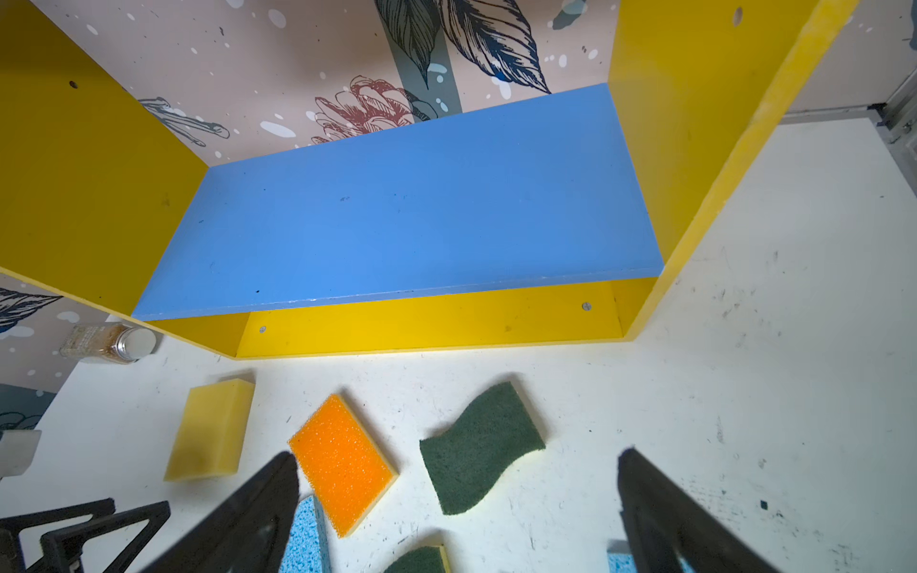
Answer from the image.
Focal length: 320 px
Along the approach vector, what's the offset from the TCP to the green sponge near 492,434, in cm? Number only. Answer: 15.3
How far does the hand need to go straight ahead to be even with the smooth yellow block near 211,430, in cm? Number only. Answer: 20.4
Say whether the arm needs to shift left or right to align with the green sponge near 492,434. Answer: right
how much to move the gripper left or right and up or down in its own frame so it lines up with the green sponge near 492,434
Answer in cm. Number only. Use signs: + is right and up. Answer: (3.6, -17.5)
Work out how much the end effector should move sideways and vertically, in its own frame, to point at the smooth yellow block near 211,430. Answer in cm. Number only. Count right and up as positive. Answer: (-28.4, -22.7)
